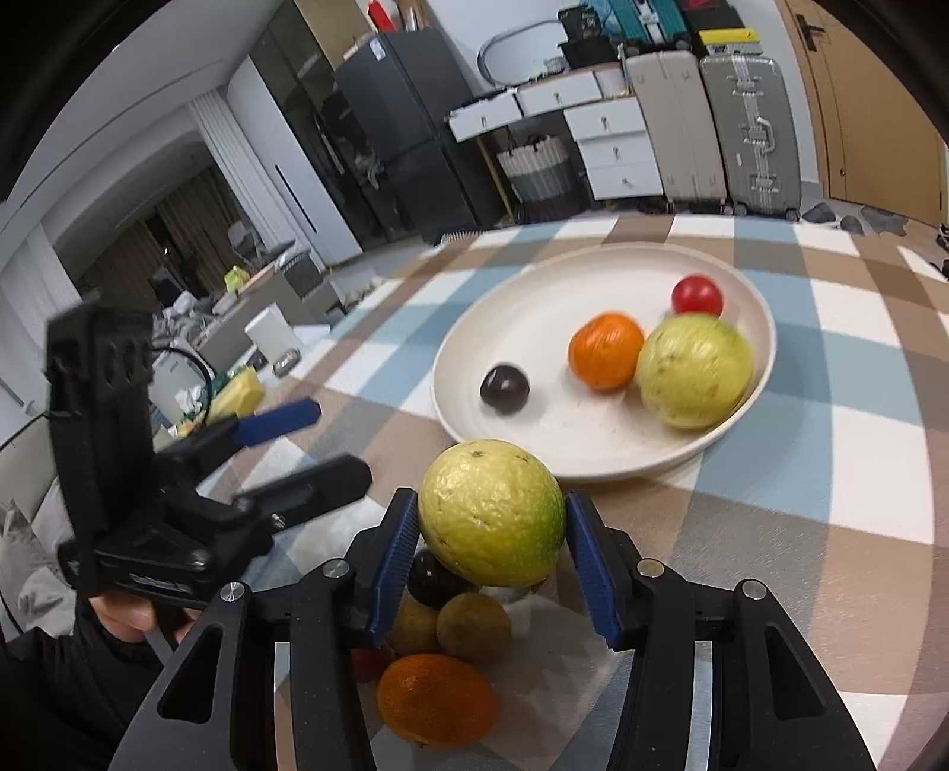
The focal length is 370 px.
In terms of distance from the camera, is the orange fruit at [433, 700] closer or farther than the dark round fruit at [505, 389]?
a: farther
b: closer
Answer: b
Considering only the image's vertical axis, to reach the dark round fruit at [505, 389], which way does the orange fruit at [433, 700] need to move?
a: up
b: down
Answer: a
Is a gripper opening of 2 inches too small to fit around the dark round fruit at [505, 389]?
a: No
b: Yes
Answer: a
